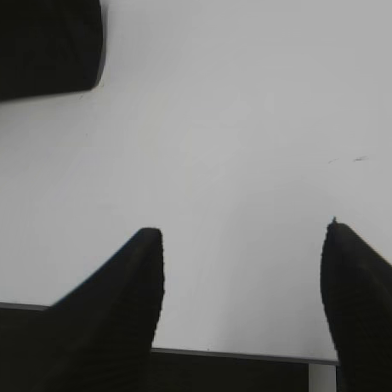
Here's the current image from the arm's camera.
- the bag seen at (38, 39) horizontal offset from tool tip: 18.0 cm to the left
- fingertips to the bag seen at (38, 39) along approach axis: 30.1 cm
